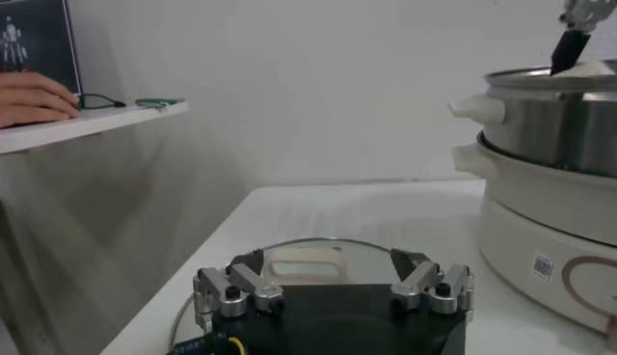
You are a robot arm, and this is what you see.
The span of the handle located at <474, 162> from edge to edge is 1.1 inches.
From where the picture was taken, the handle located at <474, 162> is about 13.6 inches away.
